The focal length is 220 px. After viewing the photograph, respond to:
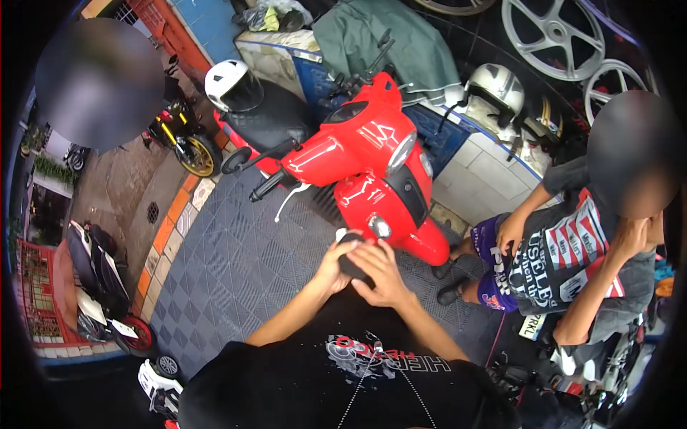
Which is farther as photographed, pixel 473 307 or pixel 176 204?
pixel 176 204

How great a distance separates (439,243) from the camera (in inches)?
38.48

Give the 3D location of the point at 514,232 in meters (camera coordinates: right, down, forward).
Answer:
(0.525, 0.055, 0.530)

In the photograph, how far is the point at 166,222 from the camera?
71.04 inches

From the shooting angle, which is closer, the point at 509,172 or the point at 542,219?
the point at 542,219

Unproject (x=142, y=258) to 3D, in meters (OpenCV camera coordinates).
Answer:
(-2.467, 0.538, 1.806)

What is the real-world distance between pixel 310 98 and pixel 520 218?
1.421m

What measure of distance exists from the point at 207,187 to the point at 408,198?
1.860 meters

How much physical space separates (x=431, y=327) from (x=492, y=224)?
555 mm

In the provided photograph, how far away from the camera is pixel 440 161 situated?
1.174 m

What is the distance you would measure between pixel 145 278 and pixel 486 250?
3.196 meters

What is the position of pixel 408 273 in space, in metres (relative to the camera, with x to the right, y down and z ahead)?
(0.444, 0.410, 1.454)

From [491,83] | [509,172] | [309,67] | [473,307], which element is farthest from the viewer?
[473,307]

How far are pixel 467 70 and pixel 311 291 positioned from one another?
1.212 m

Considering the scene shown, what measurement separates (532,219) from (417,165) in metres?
0.438

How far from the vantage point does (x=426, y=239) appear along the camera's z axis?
38.04 inches

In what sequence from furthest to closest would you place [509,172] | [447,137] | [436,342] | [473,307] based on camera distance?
[473,307]
[447,137]
[509,172]
[436,342]

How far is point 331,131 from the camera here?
0.529 m

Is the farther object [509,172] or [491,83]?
[509,172]

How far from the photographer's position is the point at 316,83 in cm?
122.3

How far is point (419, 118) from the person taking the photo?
3.195 feet

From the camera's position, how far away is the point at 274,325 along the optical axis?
1.302ft

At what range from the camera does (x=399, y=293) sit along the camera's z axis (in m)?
0.428
